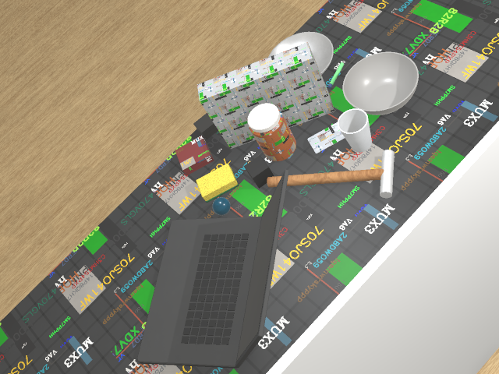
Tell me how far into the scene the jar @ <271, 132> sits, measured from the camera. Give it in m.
Roughly 1.61 meters.
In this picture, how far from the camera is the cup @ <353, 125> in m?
Roughly 1.62 meters.
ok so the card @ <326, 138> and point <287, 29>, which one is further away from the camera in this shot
Point <287, 29>.
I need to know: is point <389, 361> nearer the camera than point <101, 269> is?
Yes.
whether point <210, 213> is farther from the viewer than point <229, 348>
Yes.
